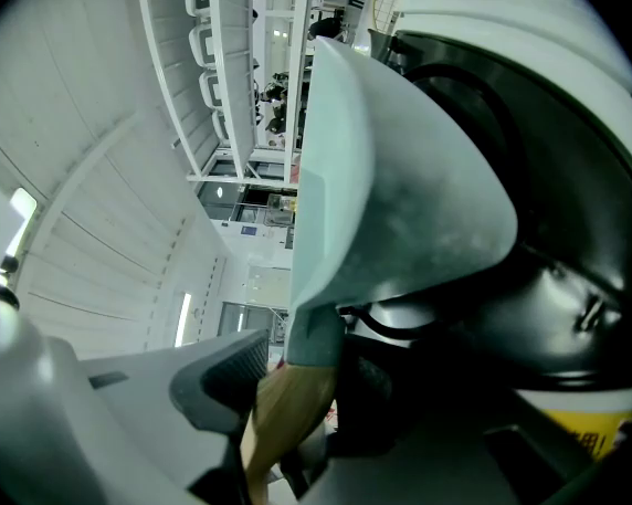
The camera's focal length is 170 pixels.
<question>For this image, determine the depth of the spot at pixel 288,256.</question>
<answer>4746 mm</answer>
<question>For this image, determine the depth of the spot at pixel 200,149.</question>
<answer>1177 mm</answer>
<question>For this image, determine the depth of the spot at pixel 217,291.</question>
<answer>4024 mm</answer>
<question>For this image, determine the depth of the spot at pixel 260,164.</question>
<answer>5364 mm</answer>
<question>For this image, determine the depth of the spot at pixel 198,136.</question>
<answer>1092 mm</answer>
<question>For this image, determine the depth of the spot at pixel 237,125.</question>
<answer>987 mm</answer>
